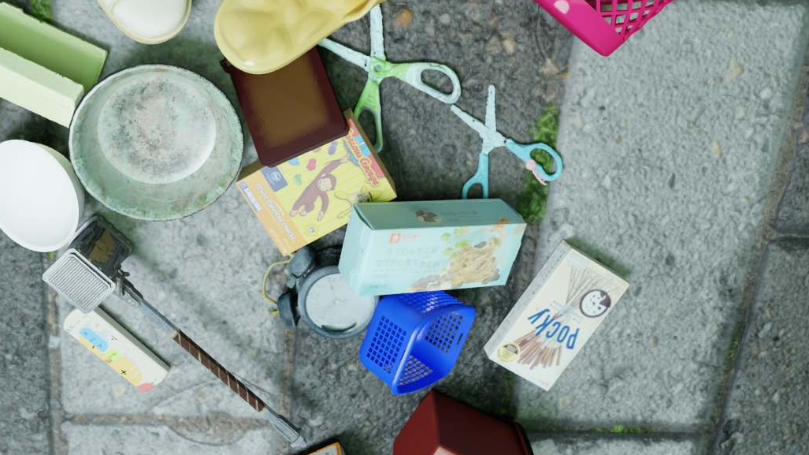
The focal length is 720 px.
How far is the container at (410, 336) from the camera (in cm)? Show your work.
Opposite edges: (439, 290), (394, 394)
True size ≈ 11.4 cm
Size in pixels = √((439 - 394)² + (394 - 290)²) = 113 px
Depth = focal length · true size / size in pixels = 720 · 11.4 / 113 = 72.6 cm
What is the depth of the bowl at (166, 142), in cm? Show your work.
Opposite edges: (68, 142), (243, 142)
True size ≈ 16.4 cm
Size in pixels = 243 - 68 = 175 px
Depth = focal length · true size / size in pixels = 720 · 16.4 / 175 = 67.5 cm
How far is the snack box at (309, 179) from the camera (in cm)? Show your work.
Opposite edges: (257, 217), (375, 151)
True size ≈ 13.1 cm
Size in pixels = √((375 - 257)² + (217 - 151)²) = 135 px
Depth = focal length · true size / size in pixels = 720 · 13.1 / 135 = 69.9 cm
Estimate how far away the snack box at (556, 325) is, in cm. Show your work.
Opposite edges: (597, 261), (514, 374)
True size ≈ 15.0 cm
Size in pixels = √((597 - 514)² + (374 - 261)²) = 140 px
Depth = focal length · true size / size in pixels = 720 · 15.0 / 140 = 77.1 cm
